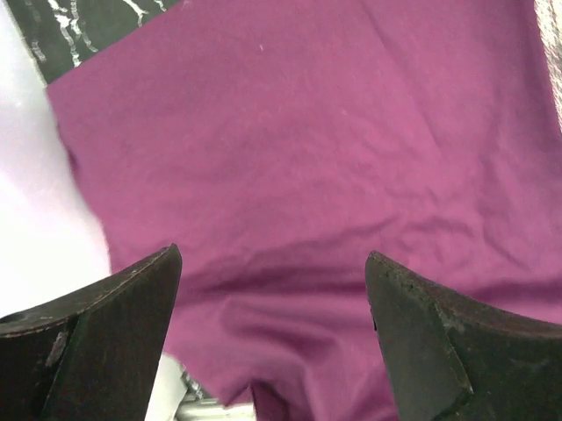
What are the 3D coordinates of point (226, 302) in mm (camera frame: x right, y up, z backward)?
(-46, -85, -327)

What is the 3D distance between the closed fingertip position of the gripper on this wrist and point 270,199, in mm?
179

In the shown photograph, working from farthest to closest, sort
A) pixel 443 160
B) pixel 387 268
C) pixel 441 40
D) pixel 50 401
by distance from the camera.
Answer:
pixel 443 160 → pixel 441 40 → pixel 387 268 → pixel 50 401

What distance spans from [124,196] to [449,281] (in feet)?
1.092

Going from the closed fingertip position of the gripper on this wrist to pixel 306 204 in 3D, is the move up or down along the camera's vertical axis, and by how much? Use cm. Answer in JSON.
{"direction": "up", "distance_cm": 2.6}

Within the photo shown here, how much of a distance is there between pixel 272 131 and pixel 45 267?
0.253 m

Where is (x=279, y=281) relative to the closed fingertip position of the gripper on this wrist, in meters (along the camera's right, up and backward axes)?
(0.007, -0.050, -0.200)

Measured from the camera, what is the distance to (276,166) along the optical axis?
31.3 cm

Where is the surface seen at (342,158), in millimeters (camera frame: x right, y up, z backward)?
(59, 47, -297)

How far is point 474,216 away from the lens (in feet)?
0.952

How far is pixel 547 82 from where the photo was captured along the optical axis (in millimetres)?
246

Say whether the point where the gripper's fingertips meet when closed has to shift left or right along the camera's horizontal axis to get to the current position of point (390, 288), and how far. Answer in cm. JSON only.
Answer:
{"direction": "right", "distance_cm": 4.1}

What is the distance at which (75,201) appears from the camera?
375mm

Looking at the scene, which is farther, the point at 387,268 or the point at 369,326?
the point at 369,326

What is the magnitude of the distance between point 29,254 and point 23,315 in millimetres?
296

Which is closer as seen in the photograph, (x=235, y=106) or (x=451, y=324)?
(x=451, y=324)

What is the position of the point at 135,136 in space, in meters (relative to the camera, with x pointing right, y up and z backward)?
(-0.135, 0.074, -0.333)

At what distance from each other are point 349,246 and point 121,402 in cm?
25.4

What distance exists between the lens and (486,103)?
259 mm

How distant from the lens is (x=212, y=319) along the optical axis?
0.334m

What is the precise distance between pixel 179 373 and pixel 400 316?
0.432m

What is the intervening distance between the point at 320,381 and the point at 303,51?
1.009ft

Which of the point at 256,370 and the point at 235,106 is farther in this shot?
the point at 256,370

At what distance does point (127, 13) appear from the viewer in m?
0.294

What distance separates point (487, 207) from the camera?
28.5cm

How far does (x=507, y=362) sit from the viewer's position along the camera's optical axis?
58mm

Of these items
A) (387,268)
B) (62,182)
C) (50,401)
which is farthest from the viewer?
(62,182)
